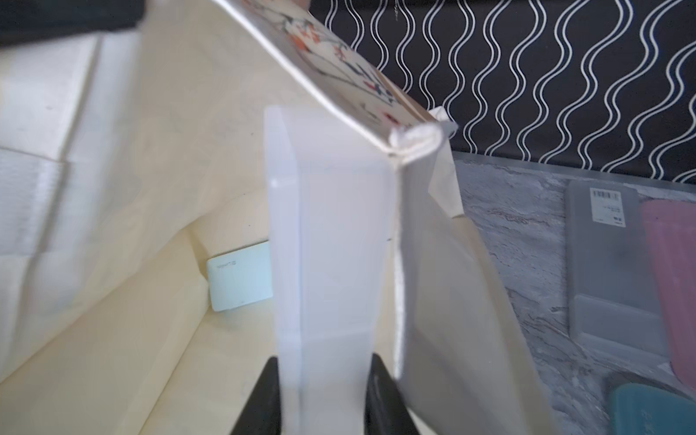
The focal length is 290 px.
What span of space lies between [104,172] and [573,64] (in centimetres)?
52.9

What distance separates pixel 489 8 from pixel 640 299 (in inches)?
14.86

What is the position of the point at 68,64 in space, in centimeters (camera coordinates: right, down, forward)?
(-9.7, -5.0, 9.3)

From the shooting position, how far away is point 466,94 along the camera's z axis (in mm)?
496

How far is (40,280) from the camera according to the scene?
4.76 inches

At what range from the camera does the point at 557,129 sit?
479 millimetres

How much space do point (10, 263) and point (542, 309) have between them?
45.7cm

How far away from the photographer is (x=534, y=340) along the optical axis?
0.352 metres

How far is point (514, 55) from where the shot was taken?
430mm

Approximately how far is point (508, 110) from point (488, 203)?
5.84 inches

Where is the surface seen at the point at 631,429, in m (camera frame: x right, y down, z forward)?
(0.253, 0.177, 0.291)

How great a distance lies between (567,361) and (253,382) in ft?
1.071

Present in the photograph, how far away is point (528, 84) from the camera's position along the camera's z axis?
450 millimetres

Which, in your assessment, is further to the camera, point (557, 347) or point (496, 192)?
point (496, 192)

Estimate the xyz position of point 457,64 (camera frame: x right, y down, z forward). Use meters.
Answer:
(0.170, -0.225, 0.468)

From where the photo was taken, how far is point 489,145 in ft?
1.773

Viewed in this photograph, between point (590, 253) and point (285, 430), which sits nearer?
point (285, 430)

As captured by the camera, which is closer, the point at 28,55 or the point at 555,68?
the point at 28,55

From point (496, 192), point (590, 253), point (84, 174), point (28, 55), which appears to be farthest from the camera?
point (496, 192)

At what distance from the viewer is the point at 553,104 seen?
456 mm

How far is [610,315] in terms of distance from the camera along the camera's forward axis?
0.356 m

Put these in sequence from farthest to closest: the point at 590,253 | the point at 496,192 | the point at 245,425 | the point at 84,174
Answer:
the point at 496,192 > the point at 590,253 > the point at 84,174 > the point at 245,425

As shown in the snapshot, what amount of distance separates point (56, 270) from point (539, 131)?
0.592 metres
